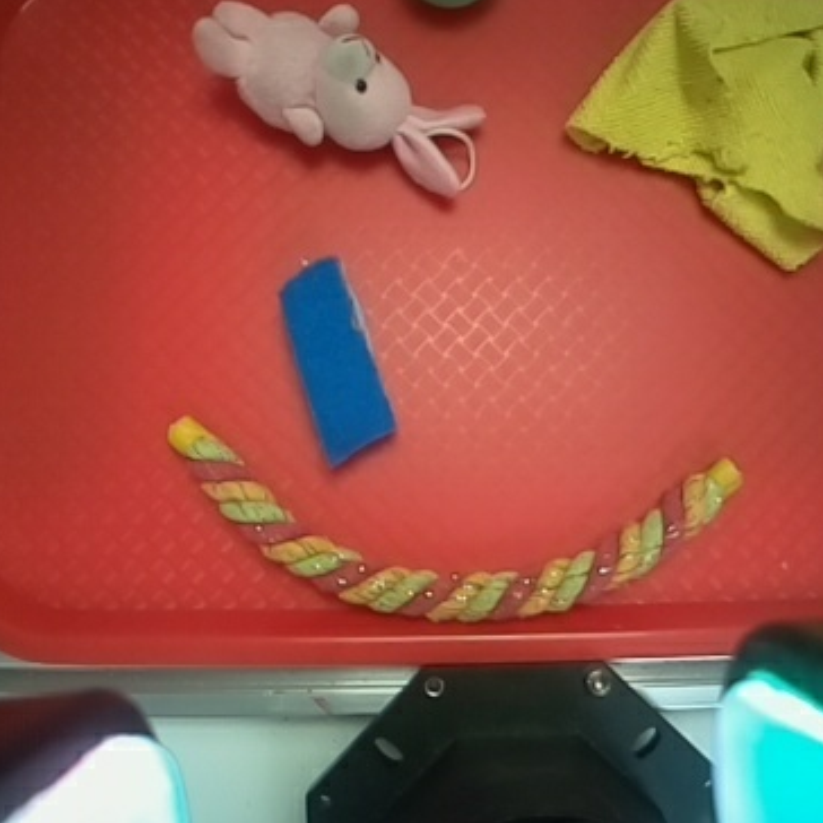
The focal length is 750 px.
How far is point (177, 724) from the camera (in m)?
0.283
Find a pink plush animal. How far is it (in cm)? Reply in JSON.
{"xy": [335, 80], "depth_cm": 26.6}
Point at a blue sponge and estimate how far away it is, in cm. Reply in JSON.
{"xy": [335, 360], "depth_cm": 28.0}
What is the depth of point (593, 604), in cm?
28.4
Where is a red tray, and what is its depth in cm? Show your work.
Pixel: (674, 369)
Edges: (456, 14), (456, 661)
Apparent size = 661 - 14 = 647 px
Actual size: about 25.8 cm
Distance = focal length * actual size / apparent size = 750 * 25.8 / 647 = 29.9 cm
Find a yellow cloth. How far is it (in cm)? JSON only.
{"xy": [740, 89], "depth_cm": 28.5}
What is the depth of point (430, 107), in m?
0.297
